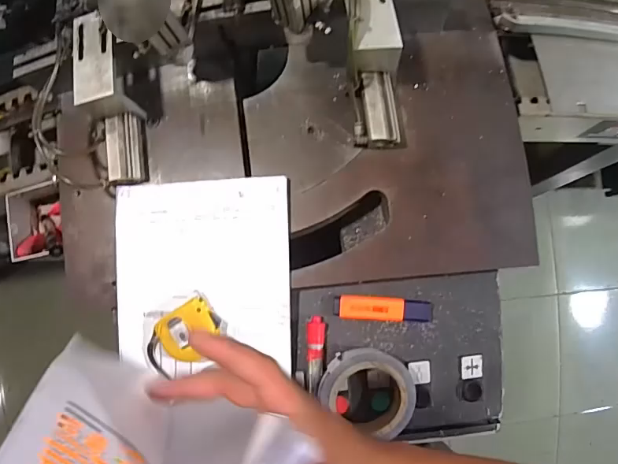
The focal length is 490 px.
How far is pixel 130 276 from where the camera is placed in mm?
548

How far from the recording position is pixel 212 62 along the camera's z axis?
1.898 ft

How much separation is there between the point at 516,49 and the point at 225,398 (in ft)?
2.181

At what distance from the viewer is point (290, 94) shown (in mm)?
577

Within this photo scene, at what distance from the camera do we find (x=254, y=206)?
554mm

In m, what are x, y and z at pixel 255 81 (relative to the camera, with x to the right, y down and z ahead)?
(-0.074, -0.228, 0.706)

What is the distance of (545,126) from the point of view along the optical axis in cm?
61.5

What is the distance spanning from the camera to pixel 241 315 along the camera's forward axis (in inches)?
21.59

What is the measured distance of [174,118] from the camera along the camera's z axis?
1.896 ft

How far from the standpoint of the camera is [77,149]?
1.882 ft

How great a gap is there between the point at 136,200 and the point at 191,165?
78mm

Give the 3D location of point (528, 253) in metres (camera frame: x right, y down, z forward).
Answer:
(0.271, 0.016, 0.557)

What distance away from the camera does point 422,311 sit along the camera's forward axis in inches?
22.30

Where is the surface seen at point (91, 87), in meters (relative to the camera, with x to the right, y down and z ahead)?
(-0.231, -0.169, 0.482)
